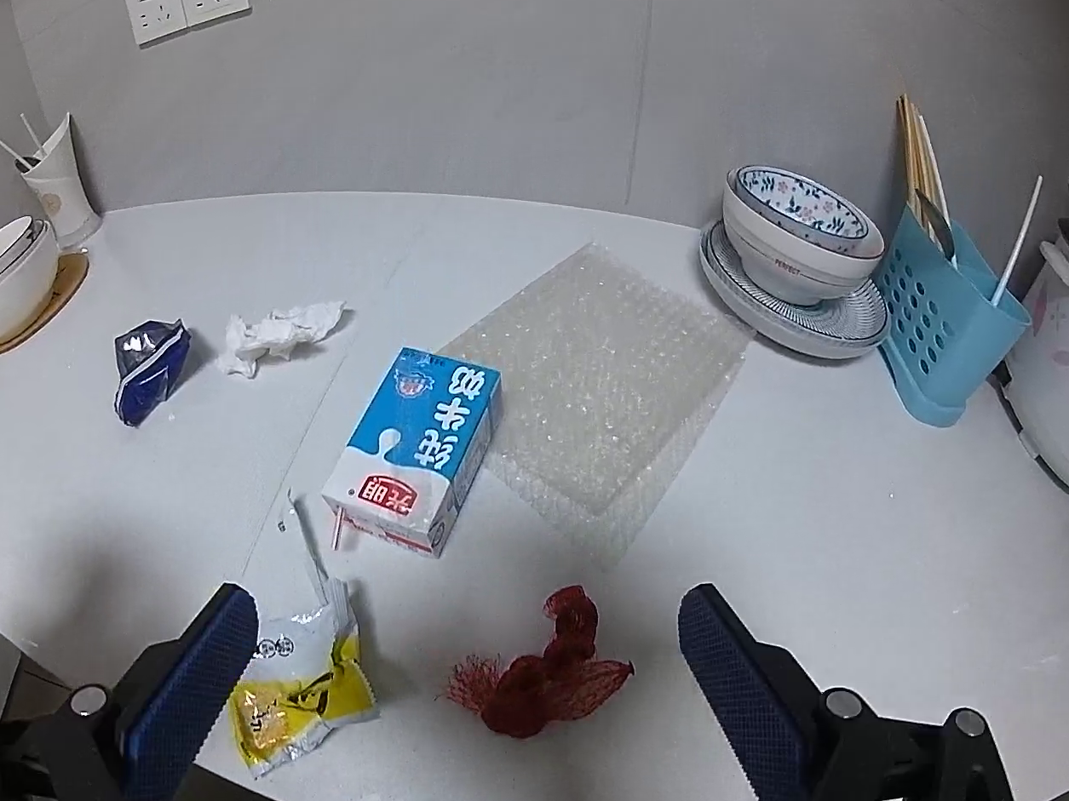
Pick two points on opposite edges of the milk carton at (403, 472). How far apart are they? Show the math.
Actual span ≈ 11.0 cm
Edge pixels: (376, 535), (452, 359)
Apparent span = √((452 - 376)² + (535 - 359)²) = 192 px
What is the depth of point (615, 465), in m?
0.32
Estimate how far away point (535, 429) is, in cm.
33.4
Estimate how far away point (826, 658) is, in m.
0.24
